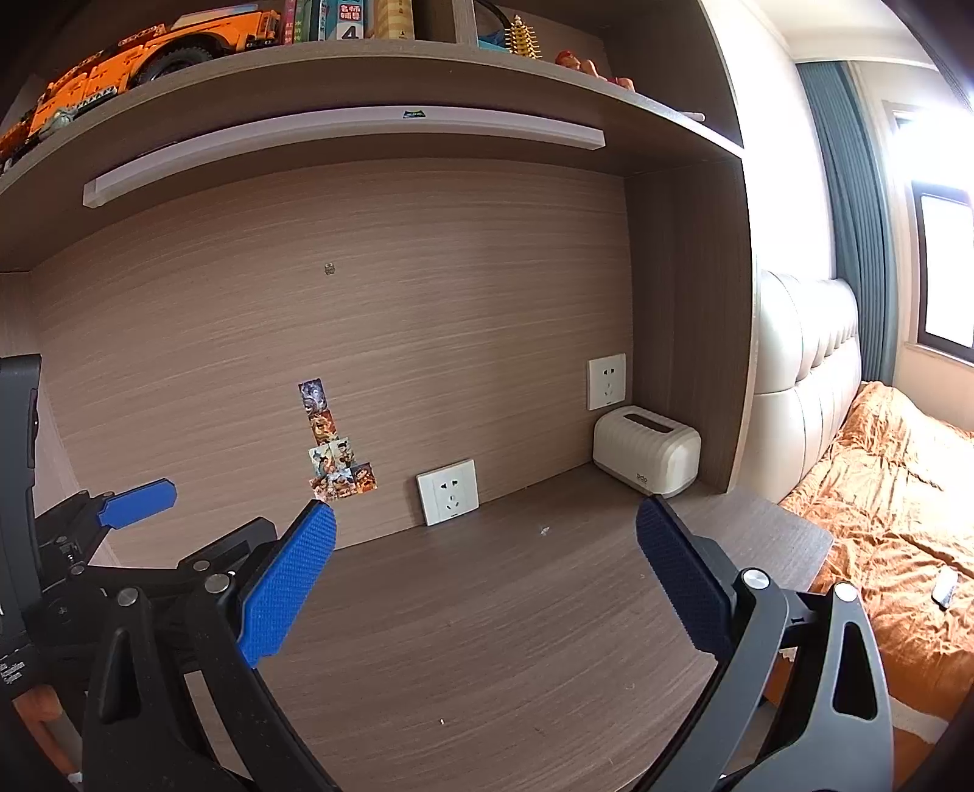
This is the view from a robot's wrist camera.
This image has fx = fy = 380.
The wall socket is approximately 88mm in width.
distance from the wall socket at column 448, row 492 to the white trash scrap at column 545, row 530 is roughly 146mm
